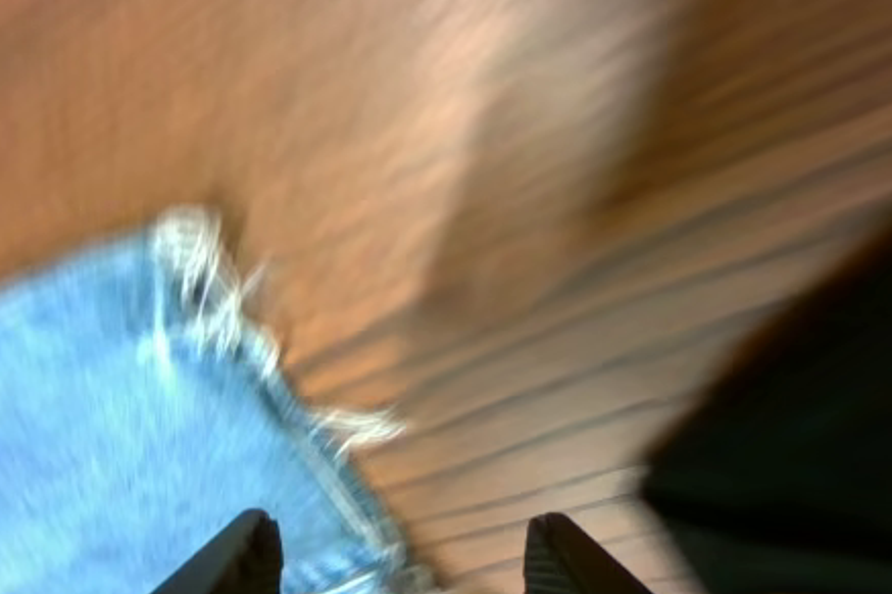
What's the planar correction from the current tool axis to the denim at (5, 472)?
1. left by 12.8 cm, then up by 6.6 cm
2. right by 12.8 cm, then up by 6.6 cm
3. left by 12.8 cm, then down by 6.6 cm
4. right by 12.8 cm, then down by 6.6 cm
3. left by 12.8 cm, then down by 6.6 cm

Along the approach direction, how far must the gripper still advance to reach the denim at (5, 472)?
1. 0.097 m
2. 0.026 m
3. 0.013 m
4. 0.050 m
1. 0.097 m

